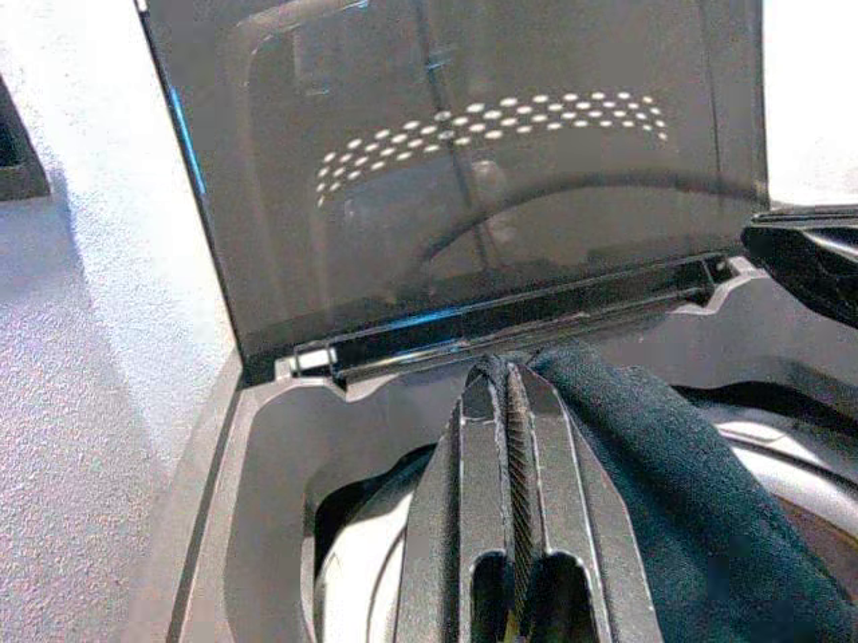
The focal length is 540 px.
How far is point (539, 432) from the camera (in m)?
0.081
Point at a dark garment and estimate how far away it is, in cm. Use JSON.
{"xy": [733, 575], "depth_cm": 9.8}
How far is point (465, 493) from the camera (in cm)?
7.4
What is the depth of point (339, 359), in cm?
39.8
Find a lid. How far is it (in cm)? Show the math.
Pixel: (400, 160)
Opposite edges: (194, 180), (764, 163)
Apparent size = sqrt((764 - 194)^2 + (180 - 163)^2) = 570 px
True size ≈ 43.1 cm
Depth = focal length * true size / apparent size = 540 * 43.1 / 570 = 40.8 cm
